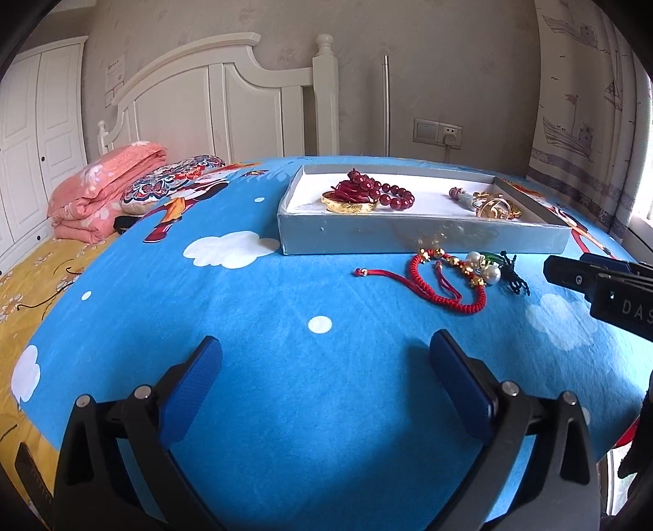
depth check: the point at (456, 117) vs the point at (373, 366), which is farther The point at (456, 117)
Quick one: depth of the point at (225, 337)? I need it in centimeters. 12.4 cm
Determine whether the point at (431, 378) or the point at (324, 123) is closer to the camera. The point at (431, 378)
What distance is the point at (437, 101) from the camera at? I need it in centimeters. 65.2 cm
